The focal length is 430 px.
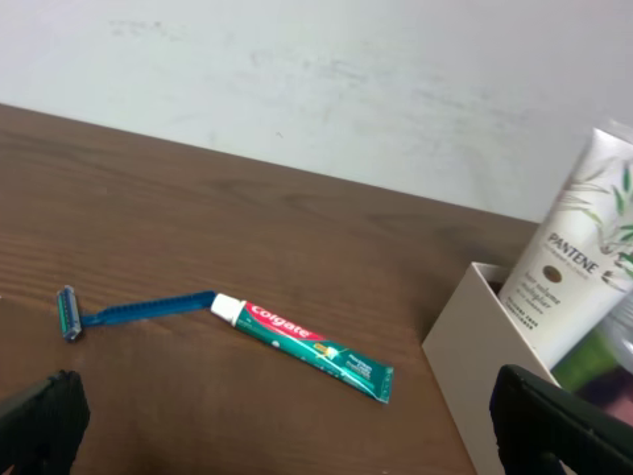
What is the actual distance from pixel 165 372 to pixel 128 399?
0.098ft

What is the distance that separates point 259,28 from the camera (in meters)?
0.519

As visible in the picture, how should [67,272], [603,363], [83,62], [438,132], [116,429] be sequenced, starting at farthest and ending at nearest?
1. [438,132]
2. [83,62]
3. [67,272]
4. [603,363]
5. [116,429]

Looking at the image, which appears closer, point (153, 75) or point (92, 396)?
point (92, 396)

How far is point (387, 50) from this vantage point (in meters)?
0.545

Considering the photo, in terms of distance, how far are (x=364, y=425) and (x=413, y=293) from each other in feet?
0.584

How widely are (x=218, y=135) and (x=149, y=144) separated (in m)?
0.094

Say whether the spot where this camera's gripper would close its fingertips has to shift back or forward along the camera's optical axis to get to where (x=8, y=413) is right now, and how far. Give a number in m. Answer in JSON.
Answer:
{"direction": "back", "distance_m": 0.028}

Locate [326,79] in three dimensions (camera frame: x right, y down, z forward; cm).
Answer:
(1.2, -20.4, 55.8)

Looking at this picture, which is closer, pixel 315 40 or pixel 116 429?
pixel 116 429

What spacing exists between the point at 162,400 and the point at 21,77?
504 mm

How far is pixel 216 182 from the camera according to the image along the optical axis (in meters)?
0.521

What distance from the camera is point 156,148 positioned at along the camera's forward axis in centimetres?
55.7

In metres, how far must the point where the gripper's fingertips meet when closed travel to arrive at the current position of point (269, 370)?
0.223

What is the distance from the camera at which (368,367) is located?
322 mm

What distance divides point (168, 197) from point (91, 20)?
0.820 ft

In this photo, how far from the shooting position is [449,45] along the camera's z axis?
0.547 meters

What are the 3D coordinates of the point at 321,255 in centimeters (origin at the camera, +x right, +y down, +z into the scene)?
(0.4, 1.9, 45.3)

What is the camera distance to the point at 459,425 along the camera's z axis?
0.314m

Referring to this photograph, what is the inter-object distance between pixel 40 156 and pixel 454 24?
51.5 cm

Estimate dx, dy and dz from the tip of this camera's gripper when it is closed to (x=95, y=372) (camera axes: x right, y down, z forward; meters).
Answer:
(-0.133, 0.053, 0.168)

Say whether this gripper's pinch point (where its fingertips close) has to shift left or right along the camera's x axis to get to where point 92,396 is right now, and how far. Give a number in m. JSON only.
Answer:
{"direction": "left", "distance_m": 0.127}

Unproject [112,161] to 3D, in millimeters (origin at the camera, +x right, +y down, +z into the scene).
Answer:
(-245, -91, 495)

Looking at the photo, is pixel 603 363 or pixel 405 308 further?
pixel 405 308

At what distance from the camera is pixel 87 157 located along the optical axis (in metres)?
0.487

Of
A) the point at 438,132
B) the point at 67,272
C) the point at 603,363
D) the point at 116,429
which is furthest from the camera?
the point at 438,132

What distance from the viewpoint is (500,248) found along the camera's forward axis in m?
0.586
